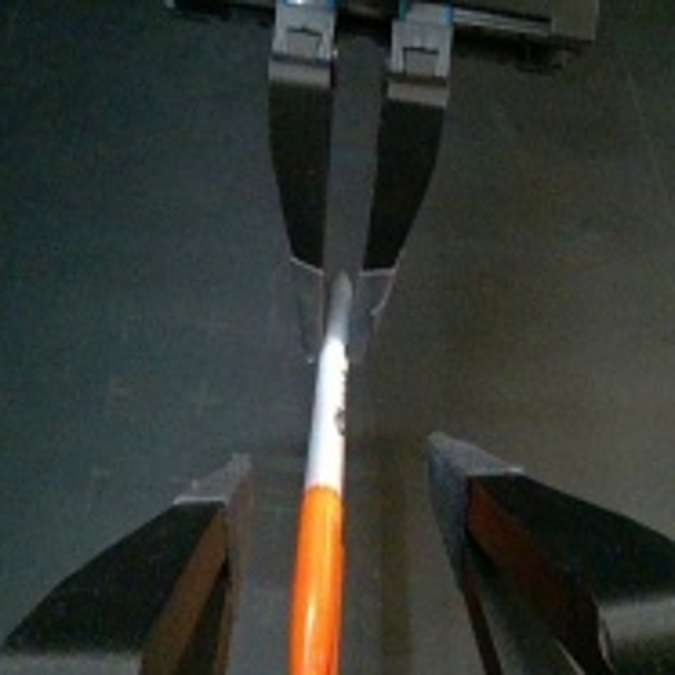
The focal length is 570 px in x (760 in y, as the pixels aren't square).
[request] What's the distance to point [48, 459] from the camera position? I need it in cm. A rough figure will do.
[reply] Depth: 30 cm.
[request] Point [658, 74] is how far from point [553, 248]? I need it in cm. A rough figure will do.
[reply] My estimate is 20 cm.
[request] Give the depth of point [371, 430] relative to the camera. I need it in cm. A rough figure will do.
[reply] Looks like 32 cm.
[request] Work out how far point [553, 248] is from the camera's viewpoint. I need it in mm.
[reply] I'd estimate 388 mm.
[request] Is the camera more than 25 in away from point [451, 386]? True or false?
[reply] false
